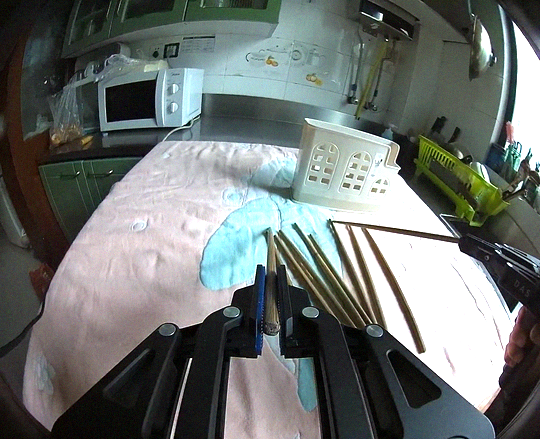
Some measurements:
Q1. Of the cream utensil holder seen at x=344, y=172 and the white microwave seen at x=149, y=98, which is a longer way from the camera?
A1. the white microwave

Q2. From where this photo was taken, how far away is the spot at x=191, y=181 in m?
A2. 0.376 m

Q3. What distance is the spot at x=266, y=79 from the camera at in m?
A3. 0.919 m

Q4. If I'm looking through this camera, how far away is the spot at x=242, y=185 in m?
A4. 0.394 m

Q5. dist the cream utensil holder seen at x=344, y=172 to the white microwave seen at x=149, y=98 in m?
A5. 0.763 m

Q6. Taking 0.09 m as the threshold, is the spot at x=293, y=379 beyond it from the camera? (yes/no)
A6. yes

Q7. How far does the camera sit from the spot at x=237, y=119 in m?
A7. 0.933 m

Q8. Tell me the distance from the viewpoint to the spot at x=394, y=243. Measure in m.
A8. 0.324 m

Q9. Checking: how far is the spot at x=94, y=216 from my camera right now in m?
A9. 0.256 m

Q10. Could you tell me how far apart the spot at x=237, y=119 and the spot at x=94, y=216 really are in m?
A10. 0.840 m

